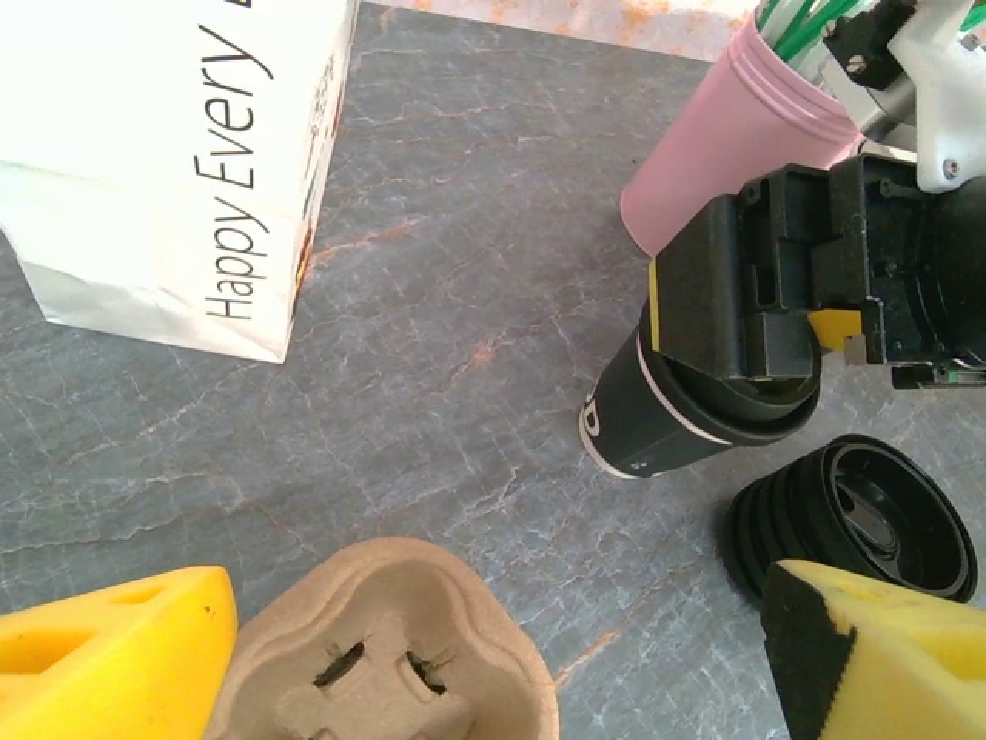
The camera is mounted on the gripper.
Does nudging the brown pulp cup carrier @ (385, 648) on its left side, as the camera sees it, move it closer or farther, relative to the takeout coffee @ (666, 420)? closer
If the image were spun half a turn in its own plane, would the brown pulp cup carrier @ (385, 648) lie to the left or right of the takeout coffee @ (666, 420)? right
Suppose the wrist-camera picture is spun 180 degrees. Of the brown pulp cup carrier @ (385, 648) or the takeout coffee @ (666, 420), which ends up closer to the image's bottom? the takeout coffee
